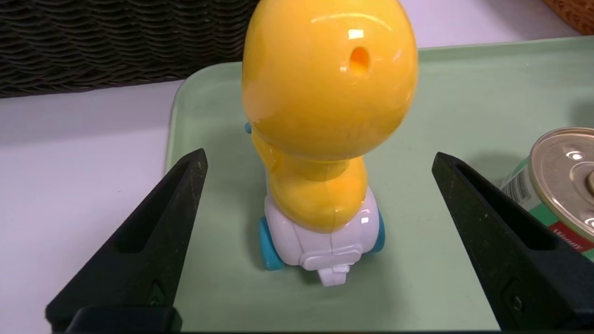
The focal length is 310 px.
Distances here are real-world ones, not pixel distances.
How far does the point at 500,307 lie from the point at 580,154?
0.378 ft

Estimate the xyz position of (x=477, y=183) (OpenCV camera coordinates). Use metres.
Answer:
(0.059, 0.005, 0.099)

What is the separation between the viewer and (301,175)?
110 millimetres

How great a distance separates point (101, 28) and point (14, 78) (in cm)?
8.4

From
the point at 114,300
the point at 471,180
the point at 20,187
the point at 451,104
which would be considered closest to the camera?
the point at 114,300

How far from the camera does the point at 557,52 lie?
0.820 ft

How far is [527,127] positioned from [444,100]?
0.056 metres

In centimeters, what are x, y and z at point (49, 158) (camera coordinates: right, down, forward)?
(-15.8, -0.5, 19.2)

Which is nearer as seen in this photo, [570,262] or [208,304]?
[570,262]

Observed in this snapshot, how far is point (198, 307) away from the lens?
0.140 m

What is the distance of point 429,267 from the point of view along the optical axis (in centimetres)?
15.1

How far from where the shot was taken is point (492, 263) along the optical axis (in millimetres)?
86

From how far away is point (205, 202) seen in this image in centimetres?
17.1

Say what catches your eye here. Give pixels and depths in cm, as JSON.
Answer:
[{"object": "duck toy", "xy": [324, 114], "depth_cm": 7.4}, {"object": "can", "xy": [561, 185], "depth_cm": 13.8}]

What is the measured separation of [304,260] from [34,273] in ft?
0.452

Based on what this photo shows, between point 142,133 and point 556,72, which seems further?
point 556,72

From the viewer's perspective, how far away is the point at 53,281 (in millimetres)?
148

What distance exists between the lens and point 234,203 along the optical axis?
6.74 inches
